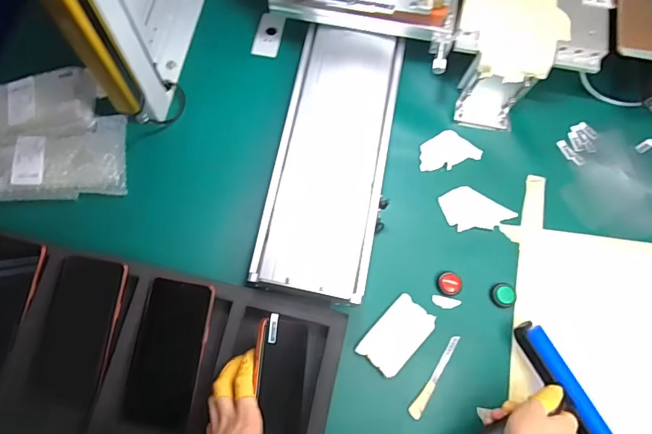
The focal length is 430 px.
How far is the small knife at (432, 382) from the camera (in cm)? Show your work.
Edge pixels: (454, 335), (412, 418)
Actual size across the view ~ 11.4 cm
Apparent size = sqrt((454 - 412)**2 + (418 - 335)**2) = 93 px
Distance = focal length * actual size / apparent size = 430 * 11.4 / 93 = 52.7 cm
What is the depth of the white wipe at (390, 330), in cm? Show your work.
Edge pixels: (422, 307), (372, 365)
Actual size across the view ~ 9.6 cm
Apparent size = sqrt((422 - 372)**2 + (365 - 307)**2) = 77 px
Distance = focal length * actual size / apparent size = 430 * 9.6 / 77 = 53.6 cm
